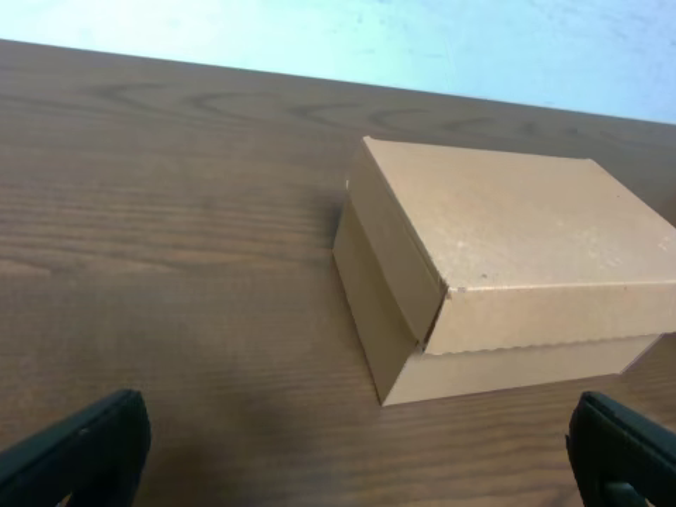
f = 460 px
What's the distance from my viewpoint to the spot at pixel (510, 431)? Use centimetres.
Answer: 27.2 centimetres
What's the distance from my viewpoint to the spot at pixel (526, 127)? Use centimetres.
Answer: 64.5 centimetres
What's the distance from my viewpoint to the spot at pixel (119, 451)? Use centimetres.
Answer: 8.7 centimetres
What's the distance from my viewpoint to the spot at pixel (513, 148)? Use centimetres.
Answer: 58.1 centimetres
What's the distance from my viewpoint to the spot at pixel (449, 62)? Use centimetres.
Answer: 64.0 centimetres
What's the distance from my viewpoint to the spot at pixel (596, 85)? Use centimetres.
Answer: 72.2 centimetres
